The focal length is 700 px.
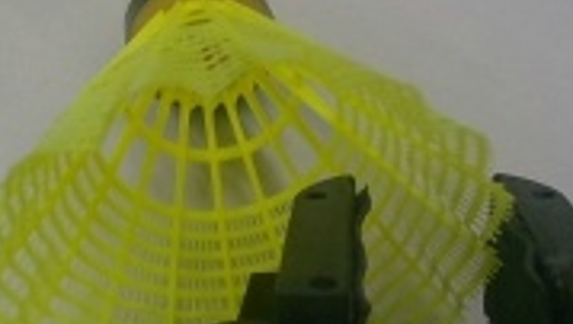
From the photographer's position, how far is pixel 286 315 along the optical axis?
0.069m

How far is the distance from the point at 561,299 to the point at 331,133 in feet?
0.204

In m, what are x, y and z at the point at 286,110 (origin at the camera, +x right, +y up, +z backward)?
(0.000, 0.009, -0.122)

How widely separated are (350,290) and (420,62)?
8.7 centimetres

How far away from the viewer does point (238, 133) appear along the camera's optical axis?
11.9 cm

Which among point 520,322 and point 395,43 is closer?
point 520,322

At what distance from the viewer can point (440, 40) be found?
0.489 feet

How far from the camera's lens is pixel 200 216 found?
0.347 feet

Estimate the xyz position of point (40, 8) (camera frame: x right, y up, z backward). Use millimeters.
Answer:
(-50, 32, -151)

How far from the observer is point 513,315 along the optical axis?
0.078 meters

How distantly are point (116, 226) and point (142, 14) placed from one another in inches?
1.87

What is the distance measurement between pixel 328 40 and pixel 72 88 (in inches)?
2.05

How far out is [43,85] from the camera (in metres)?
0.141

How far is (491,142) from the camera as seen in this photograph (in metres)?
0.136

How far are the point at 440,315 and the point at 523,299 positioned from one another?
28 millimetres

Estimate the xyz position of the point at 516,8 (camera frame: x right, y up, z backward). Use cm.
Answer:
(5.3, 3.5, -15.5)

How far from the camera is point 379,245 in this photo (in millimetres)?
101

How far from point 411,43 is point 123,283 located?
3.20 inches

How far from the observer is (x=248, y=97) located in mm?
125
